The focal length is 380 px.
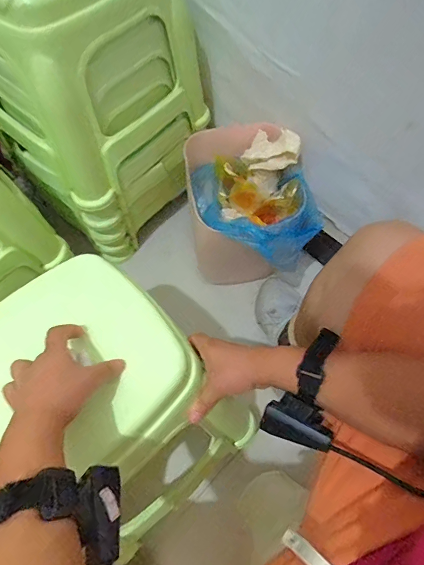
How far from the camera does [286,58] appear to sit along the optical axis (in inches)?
23.06

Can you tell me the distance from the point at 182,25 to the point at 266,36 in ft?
0.45

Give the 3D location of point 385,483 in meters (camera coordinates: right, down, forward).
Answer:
(0.160, 0.185, 0.351)

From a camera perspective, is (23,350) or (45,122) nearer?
(23,350)

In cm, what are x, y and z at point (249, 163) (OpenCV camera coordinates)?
(7.1, -22.5, 72.2)

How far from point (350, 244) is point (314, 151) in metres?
0.34

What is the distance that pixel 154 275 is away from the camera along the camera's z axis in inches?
33.53

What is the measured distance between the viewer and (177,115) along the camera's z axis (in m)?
0.72

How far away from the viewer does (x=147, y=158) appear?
2.502ft

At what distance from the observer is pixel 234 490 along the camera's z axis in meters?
0.69

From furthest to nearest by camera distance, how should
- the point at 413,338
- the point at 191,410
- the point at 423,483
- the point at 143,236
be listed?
the point at 143,236 > the point at 191,410 > the point at 413,338 > the point at 423,483

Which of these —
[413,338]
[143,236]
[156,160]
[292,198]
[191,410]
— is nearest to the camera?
[413,338]

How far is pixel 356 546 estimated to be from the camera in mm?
317

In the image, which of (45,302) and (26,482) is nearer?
(26,482)

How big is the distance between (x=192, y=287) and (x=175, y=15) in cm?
50.1

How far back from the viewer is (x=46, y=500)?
0.862ft

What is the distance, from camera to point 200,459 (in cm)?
70.7

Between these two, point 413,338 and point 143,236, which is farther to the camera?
point 143,236

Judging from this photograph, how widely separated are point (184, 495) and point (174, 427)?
332 mm

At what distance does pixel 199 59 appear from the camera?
2.277 feet

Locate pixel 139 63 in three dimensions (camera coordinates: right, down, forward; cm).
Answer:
(-11.7, -35.1, 61.2)

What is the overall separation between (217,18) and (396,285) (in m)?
0.55

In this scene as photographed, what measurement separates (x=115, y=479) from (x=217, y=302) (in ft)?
1.77
